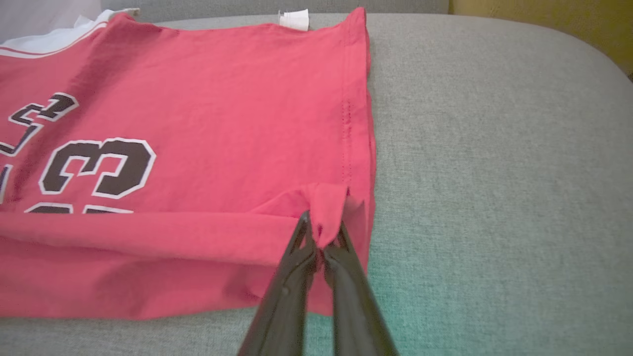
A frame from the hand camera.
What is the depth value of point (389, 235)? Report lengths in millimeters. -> About 139 mm
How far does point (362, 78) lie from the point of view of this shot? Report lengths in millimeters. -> About 165 mm
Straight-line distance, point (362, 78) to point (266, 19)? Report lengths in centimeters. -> About 15.8 cm
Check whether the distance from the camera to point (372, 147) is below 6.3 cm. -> No
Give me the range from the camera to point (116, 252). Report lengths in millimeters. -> About 123 mm
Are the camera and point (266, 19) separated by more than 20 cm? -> Yes
